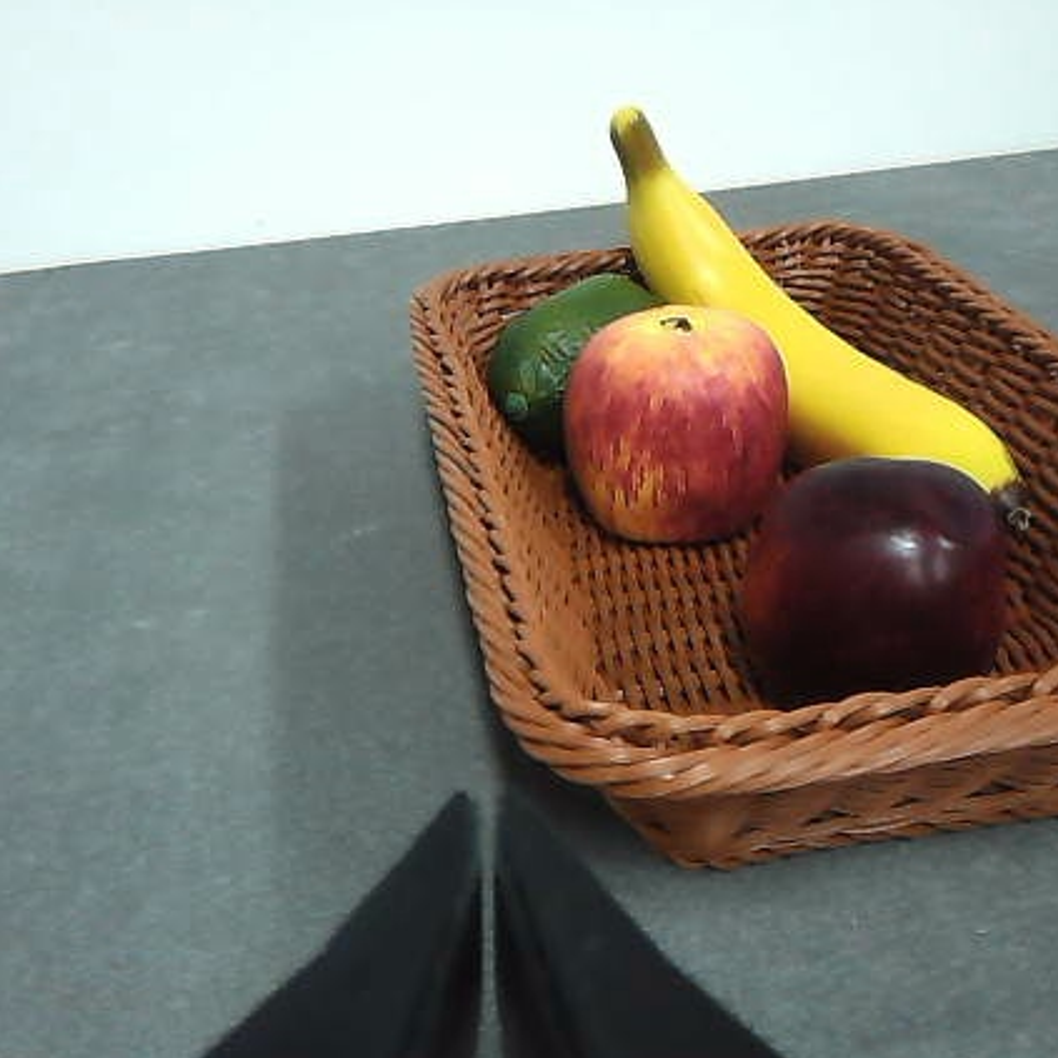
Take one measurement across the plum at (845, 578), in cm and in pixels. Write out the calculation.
Real size ≈ 6.3 cm
Endpoints: (740, 594), (1010, 555)
Apparent size = √((1010 − 740)² + (594 − 555)²) = 273 px
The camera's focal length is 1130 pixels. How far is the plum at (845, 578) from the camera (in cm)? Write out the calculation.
Distance = focal length × real size / apparent size = 1130 × 6.3 / 273 = 26.1 cm
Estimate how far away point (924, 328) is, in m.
0.40
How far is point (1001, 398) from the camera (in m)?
0.36
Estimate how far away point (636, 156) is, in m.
0.40
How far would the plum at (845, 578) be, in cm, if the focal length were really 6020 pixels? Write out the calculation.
Distance = focal length × real size / apparent size = 6020 × 6.3 / 273 = 138.9 cm
